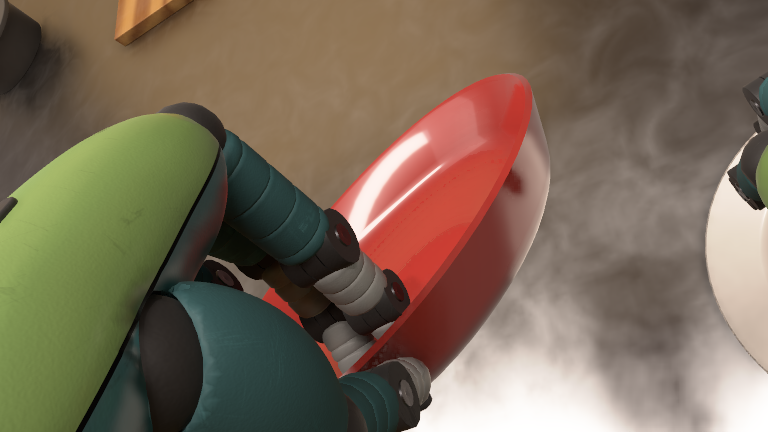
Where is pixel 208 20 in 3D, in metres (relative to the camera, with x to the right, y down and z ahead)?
(-0.255, -0.284, 0.961)

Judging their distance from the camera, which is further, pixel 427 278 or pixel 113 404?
pixel 427 278

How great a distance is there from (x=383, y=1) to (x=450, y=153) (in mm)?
498

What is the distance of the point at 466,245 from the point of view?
0.593 ft

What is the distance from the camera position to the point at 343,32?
784 mm

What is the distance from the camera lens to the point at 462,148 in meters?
0.310

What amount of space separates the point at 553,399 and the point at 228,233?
15.61 inches

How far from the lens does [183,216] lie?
0.110 metres

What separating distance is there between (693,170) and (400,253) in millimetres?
297

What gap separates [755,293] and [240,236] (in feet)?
1.272

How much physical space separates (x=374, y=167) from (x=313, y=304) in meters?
0.162

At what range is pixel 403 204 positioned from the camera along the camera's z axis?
336 mm

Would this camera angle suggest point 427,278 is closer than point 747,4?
Yes

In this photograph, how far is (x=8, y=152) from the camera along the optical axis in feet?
3.884

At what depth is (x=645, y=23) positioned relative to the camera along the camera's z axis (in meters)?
0.566

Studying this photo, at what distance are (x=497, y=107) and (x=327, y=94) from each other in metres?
0.507

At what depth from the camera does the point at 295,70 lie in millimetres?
810

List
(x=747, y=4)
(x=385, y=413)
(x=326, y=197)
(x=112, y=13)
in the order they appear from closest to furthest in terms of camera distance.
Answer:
1. (x=385, y=413)
2. (x=747, y=4)
3. (x=326, y=197)
4. (x=112, y=13)

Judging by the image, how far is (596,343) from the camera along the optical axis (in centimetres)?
49.8

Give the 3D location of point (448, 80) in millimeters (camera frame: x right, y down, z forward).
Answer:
(65, -137, 668)

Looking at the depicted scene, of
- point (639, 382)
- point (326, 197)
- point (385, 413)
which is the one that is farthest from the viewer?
point (326, 197)

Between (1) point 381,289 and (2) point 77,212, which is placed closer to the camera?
(2) point 77,212

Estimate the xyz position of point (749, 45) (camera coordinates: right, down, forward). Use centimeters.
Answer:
(28.2, -13.1, 51.0)
